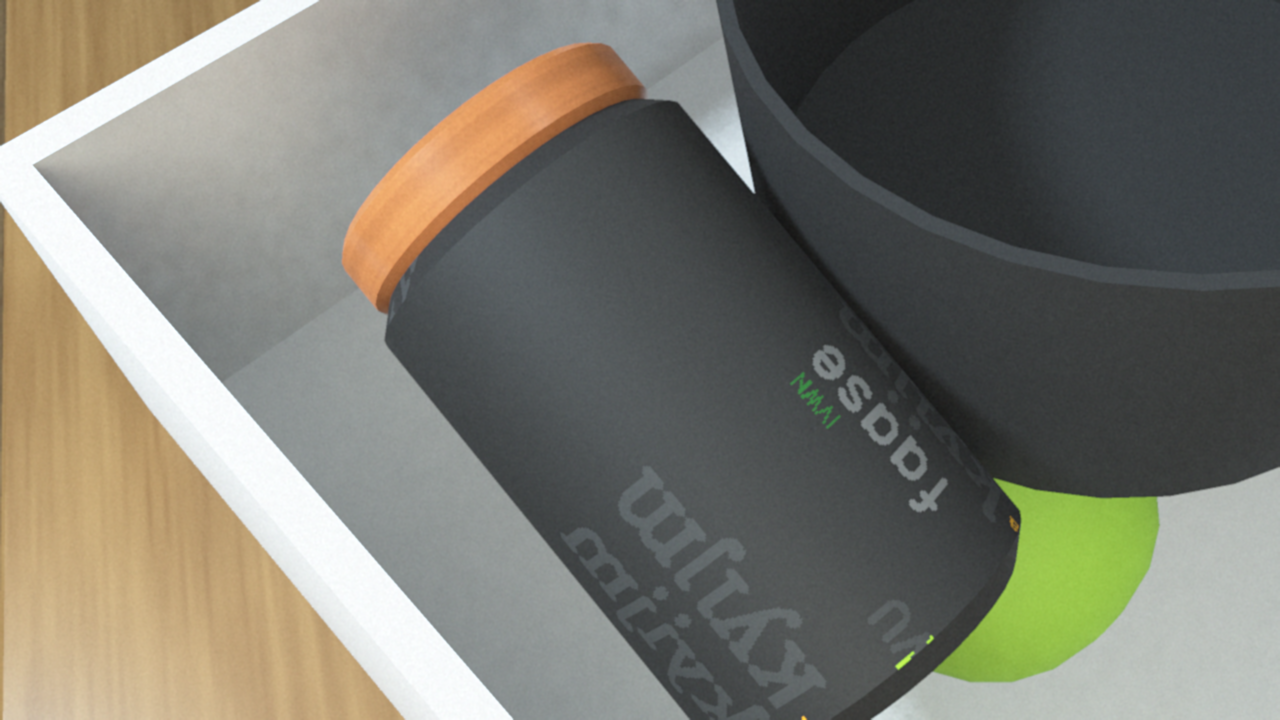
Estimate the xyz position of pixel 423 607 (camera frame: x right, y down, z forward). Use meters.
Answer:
(-0.062, 0.071, 0.339)

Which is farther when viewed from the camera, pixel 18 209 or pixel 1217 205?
pixel 1217 205

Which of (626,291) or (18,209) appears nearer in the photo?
(626,291)

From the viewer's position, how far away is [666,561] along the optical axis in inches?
8.41

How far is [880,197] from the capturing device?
0.201 metres

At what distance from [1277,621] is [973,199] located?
159mm

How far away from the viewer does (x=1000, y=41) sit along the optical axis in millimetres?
327

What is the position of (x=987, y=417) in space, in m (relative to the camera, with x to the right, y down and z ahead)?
(0.072, 0.012, 0.245)

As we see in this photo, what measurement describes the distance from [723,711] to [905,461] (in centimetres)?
5.8

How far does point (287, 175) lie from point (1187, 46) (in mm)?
248

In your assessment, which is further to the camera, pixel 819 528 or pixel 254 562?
pixel 254 562

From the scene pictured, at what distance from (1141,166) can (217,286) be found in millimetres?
255

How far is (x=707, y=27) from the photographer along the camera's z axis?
44.2cm

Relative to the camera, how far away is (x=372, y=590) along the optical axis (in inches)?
8.66

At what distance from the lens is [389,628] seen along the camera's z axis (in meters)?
0.217

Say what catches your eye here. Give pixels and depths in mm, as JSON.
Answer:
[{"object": "jar", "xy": [680, 398], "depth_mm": 209}]

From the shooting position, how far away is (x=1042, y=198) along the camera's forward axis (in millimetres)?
301

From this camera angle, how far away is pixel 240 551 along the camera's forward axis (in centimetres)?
34.9
